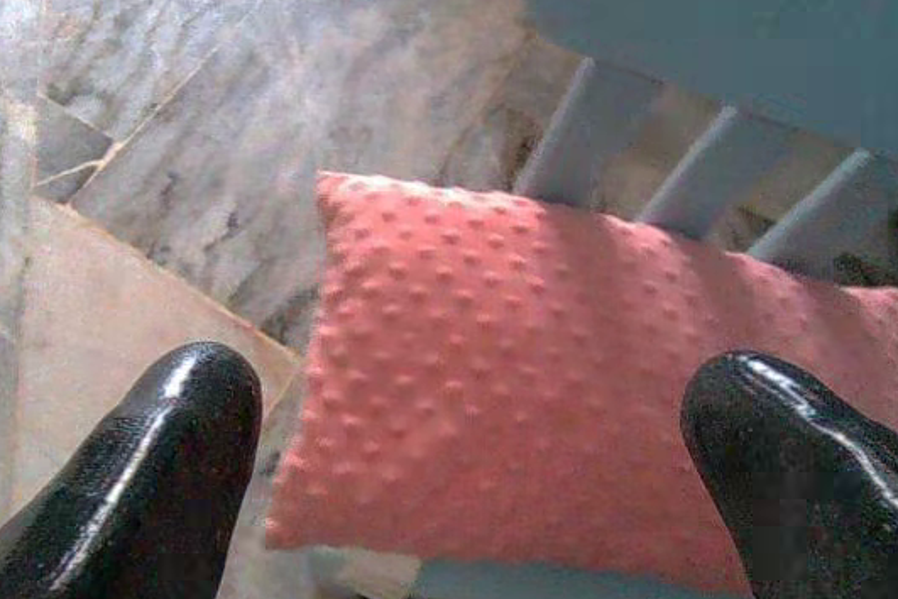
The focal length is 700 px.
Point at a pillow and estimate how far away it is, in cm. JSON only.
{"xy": [562, 390], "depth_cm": 38.5}
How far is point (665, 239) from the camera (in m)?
0.437
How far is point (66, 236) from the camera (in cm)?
72.4
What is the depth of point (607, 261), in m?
0.417
